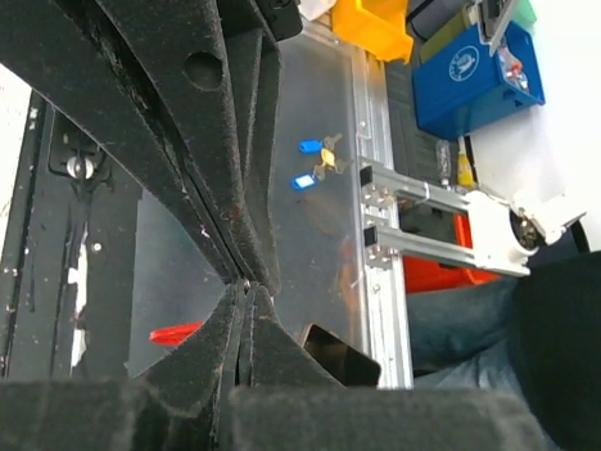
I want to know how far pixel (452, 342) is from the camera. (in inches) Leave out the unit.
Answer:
44.1
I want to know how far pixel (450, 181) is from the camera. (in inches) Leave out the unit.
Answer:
96.8
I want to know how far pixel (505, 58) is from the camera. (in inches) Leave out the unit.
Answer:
86.9
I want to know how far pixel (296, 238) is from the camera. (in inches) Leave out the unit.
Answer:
29.9
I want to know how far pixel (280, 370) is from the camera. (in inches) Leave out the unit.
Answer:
3.3
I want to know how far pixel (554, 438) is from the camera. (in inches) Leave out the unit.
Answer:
38.5
